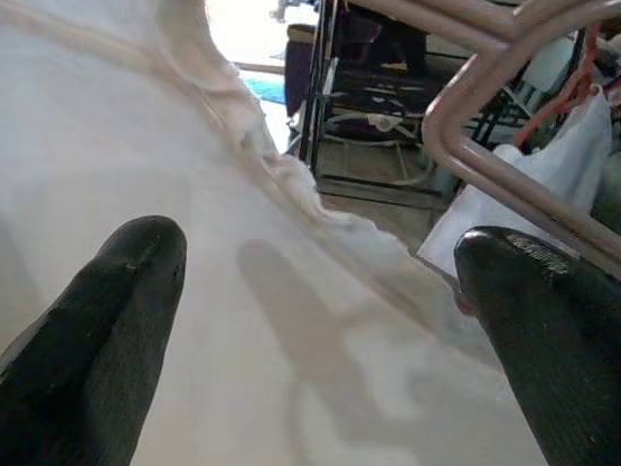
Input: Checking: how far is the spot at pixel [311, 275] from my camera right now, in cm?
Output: Roughly 19.7 centimetres.
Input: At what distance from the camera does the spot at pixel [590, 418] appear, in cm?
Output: The depth is 6.5 centimetres.
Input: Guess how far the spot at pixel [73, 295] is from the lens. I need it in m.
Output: Looks like 0.069 metres.
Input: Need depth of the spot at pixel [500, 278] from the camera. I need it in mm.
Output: Roughly 90 millimetres from the viewpoint.
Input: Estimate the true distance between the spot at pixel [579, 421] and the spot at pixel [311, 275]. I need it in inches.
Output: Straight line: 5.3 inches.
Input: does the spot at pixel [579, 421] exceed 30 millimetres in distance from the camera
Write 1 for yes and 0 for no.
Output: 1
